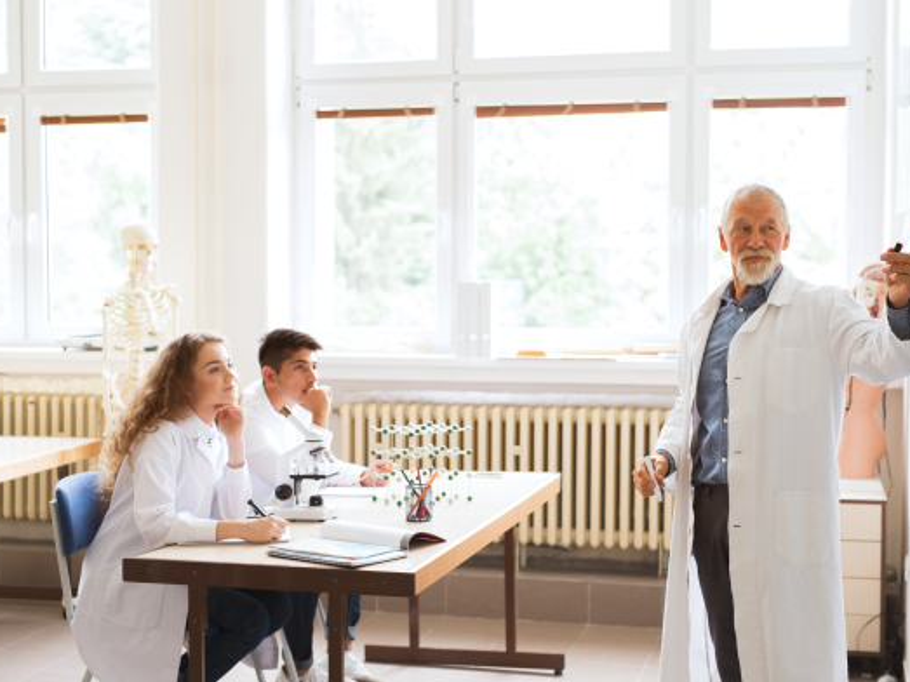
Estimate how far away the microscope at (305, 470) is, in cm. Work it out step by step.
Endpoints: (289, 407), (281, 517)
Real size ≈ 30.6 cm
Size in pixels = √((289 - 281)² + (517 - 407)²) = 110 px
Focal length ≈ 1030 px
Distance = focal length · real size / size in pixels = 1030 · 30.6 / 110 = 286.5 cm
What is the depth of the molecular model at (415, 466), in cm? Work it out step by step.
Endpoints: (371, 452), (472, 451)
Real size ≈ 30.1 cm
Size in pixels = √((472 - 371)² + (452 - 451)²) = 101 px
Distance = focal length · real size / size in pixels = 1030 · 30.1 / 101 = 307.0 cm
